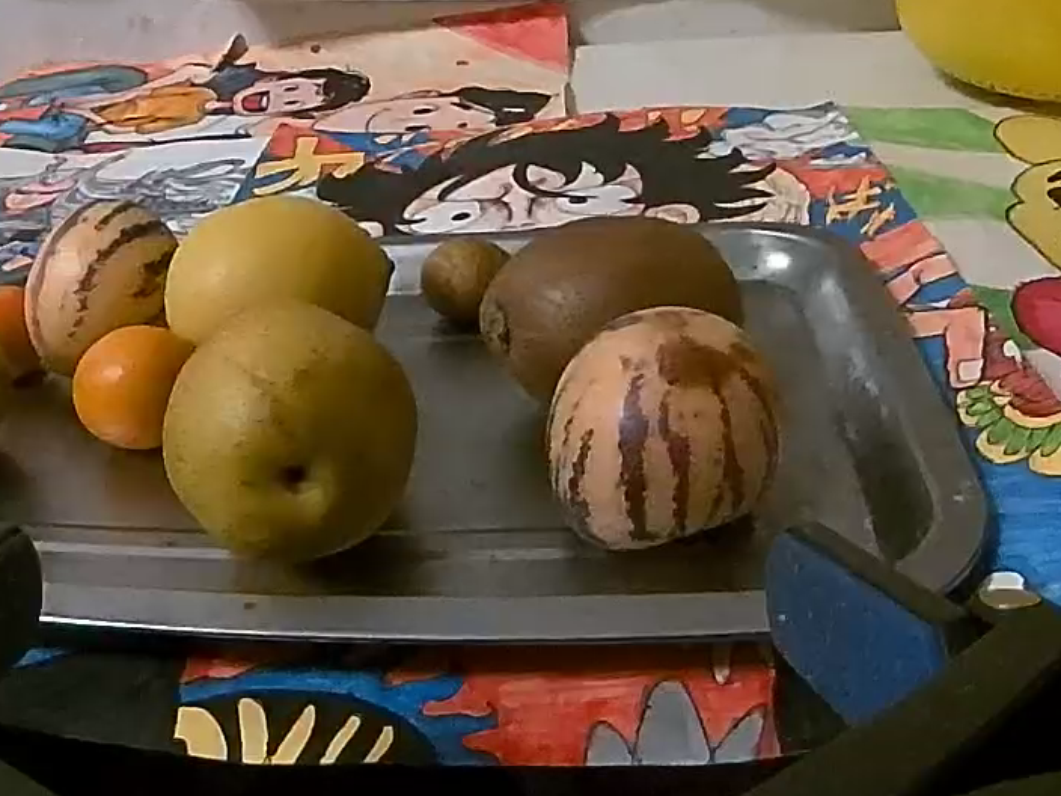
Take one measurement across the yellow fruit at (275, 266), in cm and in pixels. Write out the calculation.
Real size ≈ 6.1 cm
Endpoints: (167, 277), (384, 256)
Size in pixels = sqrt((384 - 167)^2 + (277 - 256)^2) = 218 px
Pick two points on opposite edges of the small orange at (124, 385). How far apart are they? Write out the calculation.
Real size ≈ 3.3 cm
Endpoints: (106, 443), (143, 325)
Size in pixels = sqrt((143 - 106)^2 + (443 - 325)^2) = 124 px
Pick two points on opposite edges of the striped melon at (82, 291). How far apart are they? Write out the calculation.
Real size ≈ 5.2 cm
Endpoints: (27, 330), (170, 230)
Size in pixels = sqrt((170 - 27)^2 + (330 - 230)^2) = 174 px
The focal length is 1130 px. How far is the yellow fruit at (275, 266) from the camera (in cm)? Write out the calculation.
Distance = focal length * real size / size in pixels = 1130 * 6.1 / 218 = 31.6 cm
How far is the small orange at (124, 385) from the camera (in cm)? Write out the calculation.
Distance = focal length * real size / size in pixels = 1130 * 3.3 / 124 = 30.1 cm
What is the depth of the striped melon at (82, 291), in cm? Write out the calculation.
Distance = focal length * real size / size in pixels = 1130 * 5.2 / 174 = 33.8 cm
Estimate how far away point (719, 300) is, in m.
0.266
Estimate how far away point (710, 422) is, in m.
0.210
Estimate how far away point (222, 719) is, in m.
0.198
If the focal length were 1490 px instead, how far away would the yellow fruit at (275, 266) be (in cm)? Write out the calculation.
Distance = focal length * real size / size in pixels = 1490 * 6.1 / 218 = 41.7 cm
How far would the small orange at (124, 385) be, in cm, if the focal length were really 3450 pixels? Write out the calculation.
Distance = focal length * real size / size in pixels = 3450 * 3.3 / 124 = 91.8 cm
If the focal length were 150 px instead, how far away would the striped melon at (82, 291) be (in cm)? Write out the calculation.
Distance = focal length * real size / size in pixels = 150 * 5.2 / 174 = 4.5 cm
